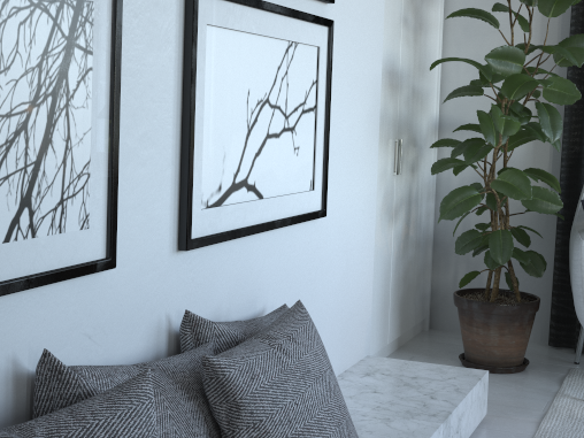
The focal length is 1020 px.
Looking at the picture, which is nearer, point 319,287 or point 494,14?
point 319,287

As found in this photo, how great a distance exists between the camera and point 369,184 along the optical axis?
10.3 ft

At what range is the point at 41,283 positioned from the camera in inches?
61.9

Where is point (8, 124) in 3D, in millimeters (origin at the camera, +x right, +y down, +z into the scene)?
(-407, -136, 1472)

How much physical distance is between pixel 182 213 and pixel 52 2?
572 millimetres

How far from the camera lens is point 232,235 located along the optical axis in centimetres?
219

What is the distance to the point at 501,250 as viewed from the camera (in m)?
3.51

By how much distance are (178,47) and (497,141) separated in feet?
5.70

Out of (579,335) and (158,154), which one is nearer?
(158,154)

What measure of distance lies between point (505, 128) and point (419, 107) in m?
0.70

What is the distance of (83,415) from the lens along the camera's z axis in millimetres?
1448

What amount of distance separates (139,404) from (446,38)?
305 centimetres

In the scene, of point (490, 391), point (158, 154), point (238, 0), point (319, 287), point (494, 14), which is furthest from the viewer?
point (494, 14)

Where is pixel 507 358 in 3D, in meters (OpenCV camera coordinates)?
(0.77, 0.50, 3.66)

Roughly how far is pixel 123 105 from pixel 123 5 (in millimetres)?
173

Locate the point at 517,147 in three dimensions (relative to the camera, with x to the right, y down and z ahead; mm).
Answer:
(932, -294, 4172)

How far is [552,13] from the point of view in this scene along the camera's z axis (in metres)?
3.36

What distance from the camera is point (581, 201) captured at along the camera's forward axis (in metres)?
3.49

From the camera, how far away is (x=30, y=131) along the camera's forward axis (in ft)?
4.99

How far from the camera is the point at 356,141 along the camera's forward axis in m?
2.98

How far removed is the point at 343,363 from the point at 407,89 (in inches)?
49.4

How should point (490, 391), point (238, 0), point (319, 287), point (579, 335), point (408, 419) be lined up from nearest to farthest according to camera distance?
point (238, 0) → point (408, 419) → point (319, 287) → point (490, 391) → point (579, 335)

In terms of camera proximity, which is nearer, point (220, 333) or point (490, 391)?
point (220, 333)
